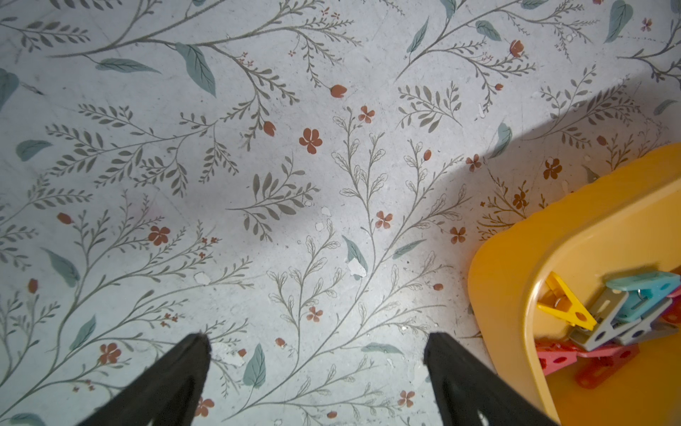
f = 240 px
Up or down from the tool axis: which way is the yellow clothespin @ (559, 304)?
down

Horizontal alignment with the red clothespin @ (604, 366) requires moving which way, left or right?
right

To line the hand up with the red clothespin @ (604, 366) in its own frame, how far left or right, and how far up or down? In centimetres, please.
right by 22.0 centimetres and down by 10.1 centimetres

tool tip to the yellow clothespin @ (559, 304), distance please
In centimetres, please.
around 19.9 centimetres

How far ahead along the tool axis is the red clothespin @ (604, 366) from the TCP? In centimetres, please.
around 5.5 centimetres

